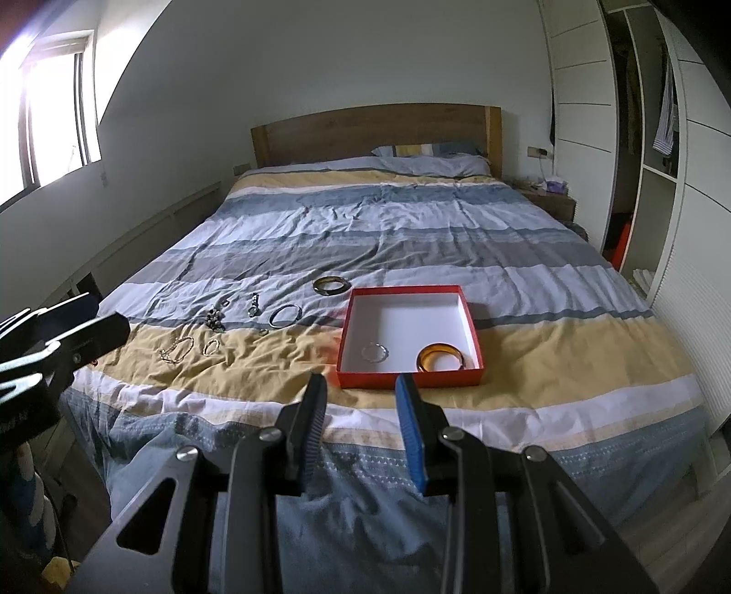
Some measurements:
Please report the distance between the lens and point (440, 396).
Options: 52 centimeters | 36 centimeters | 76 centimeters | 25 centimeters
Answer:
36 centimeters
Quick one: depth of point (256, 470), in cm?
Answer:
6 centimeters
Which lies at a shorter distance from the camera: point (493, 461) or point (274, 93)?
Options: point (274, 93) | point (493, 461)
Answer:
point (493, 461)
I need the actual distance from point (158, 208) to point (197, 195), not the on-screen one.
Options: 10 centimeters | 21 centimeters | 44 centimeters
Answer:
44 centimeters
